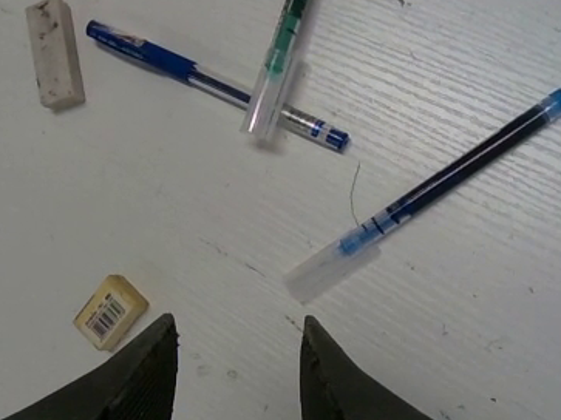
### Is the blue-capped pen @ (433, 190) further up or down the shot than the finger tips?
The blue-capped pen @ (433, 190) is further up in the shot.

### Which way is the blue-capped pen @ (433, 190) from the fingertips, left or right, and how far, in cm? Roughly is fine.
8 cm to the right, roughly.

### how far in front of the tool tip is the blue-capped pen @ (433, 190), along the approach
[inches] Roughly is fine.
About 4 in.

